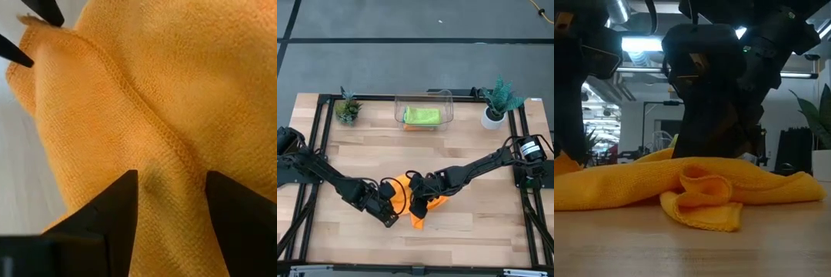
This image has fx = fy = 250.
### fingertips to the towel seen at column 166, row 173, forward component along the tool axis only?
0.3 in

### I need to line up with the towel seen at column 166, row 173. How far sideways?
0.2 in left

